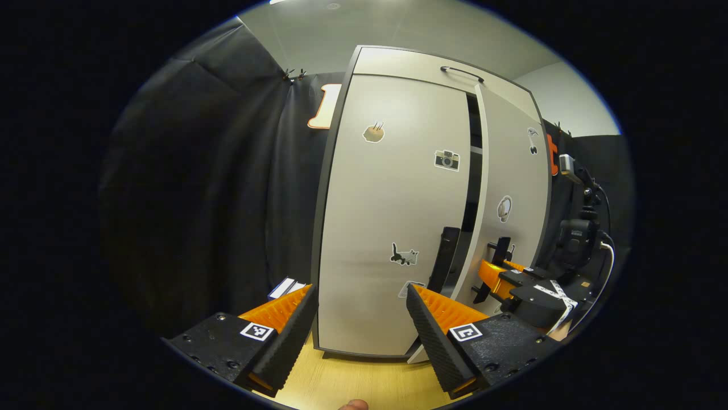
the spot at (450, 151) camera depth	29.1 cm.
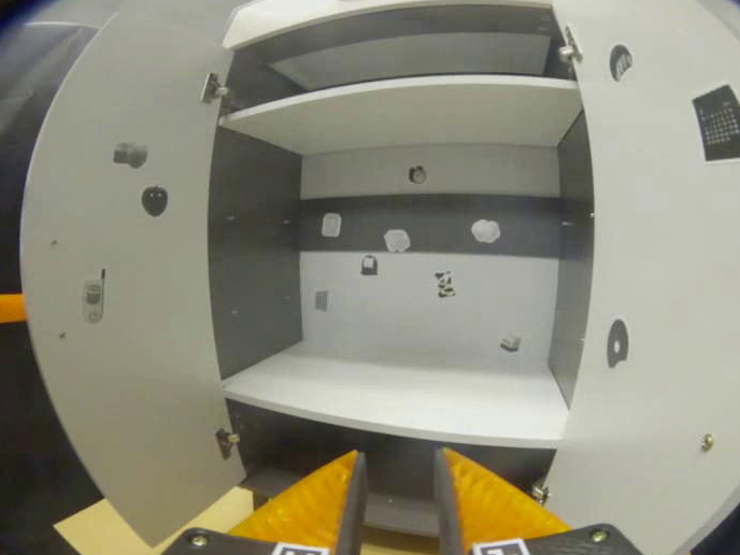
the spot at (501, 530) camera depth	6.8 cm.
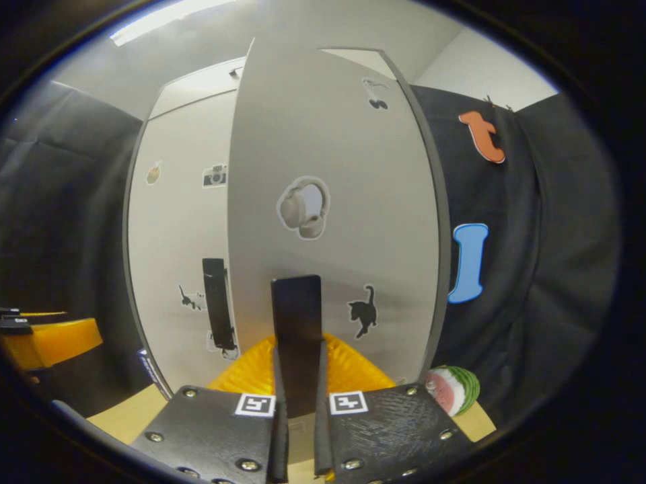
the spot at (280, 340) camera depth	12.0 cm.
